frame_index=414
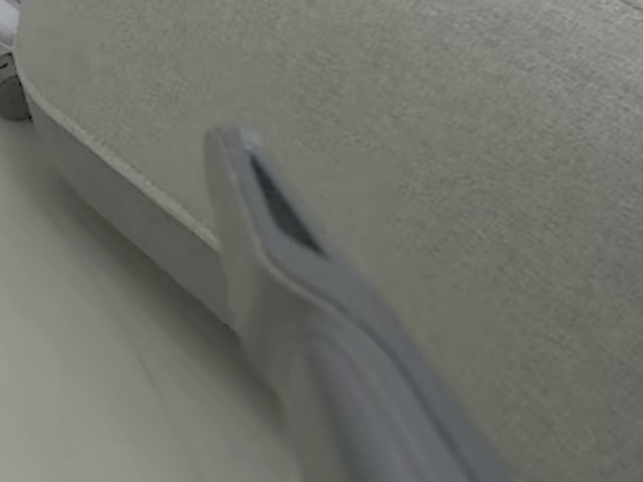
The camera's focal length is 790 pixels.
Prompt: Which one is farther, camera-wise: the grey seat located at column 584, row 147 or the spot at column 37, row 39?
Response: That would be the spot at column 37, row 39.

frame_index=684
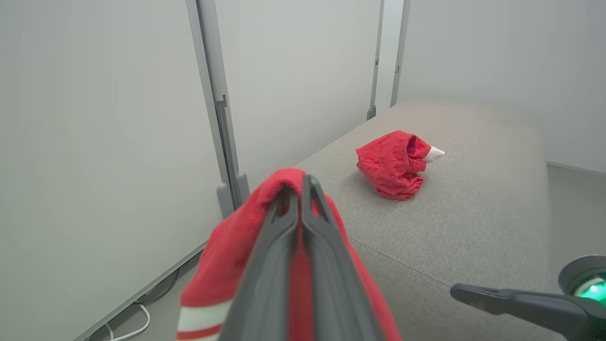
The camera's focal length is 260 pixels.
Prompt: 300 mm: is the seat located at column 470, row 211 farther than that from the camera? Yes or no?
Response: yes

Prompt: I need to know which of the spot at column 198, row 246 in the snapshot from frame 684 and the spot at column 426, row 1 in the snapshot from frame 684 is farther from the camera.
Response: The spot at column 426, row 1 in the snapshot from frame 684, I'd say.

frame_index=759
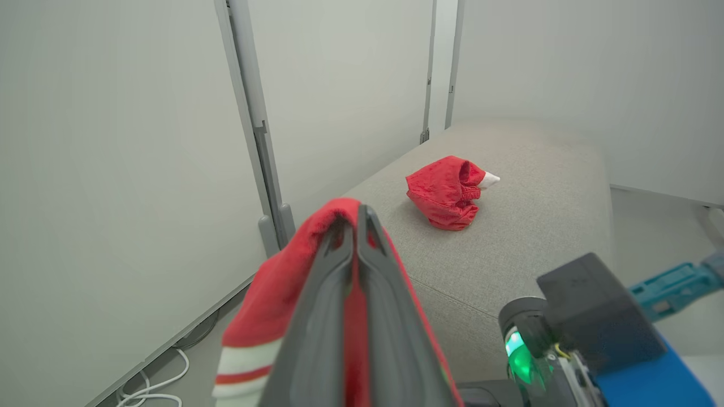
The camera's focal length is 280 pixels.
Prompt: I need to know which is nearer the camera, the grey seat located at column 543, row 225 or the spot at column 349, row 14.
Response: Closer: the grey seat located at column 543, row 225

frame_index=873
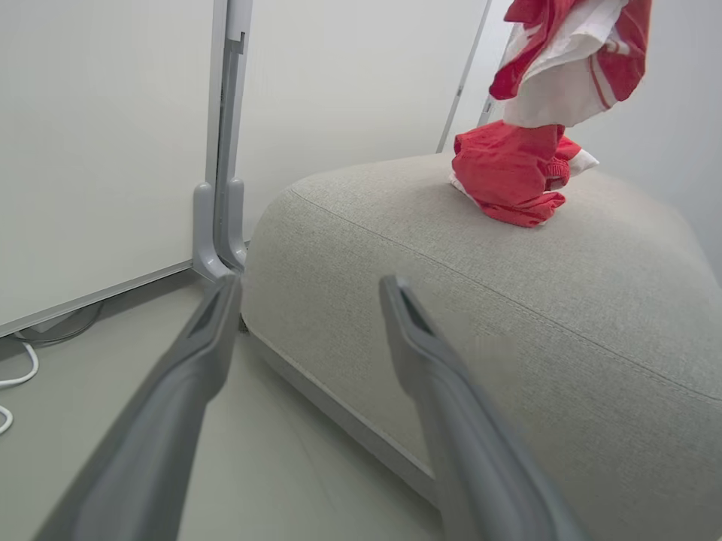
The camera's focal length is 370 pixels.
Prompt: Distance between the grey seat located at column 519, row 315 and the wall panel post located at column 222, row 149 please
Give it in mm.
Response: Looks like 585 mm.

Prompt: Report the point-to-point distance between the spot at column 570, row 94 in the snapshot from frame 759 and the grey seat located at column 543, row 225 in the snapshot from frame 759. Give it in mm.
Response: They're about 990 mm apart.

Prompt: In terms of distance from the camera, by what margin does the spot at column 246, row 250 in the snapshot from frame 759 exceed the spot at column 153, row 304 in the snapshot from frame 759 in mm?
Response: Roughly 183 mm farther from the camera.

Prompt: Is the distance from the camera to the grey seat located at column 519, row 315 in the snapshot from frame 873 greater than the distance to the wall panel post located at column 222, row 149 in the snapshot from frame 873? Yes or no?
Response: no

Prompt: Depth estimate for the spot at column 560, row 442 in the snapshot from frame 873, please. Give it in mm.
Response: It's about 316 mm away.

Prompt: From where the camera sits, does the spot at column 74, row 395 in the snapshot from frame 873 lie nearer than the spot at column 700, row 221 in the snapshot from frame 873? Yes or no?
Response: yes

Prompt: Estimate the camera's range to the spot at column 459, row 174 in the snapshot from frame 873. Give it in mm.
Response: Around 442 mm.

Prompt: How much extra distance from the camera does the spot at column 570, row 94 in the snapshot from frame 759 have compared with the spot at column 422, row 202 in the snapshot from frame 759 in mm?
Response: By about 666 mm.

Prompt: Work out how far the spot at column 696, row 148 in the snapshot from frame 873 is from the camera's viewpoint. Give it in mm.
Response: It's 1126 mm away.

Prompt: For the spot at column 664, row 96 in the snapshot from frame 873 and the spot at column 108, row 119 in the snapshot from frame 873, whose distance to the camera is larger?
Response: The spot at column 664, row 96 in the snapshot from frame 873 is further.

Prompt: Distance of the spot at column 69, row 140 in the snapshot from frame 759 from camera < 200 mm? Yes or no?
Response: no

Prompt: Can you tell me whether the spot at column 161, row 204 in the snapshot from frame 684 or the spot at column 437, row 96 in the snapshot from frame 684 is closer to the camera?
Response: The spot at column 161, row 204 in the snapshot from frame 684 is closer to the camera.

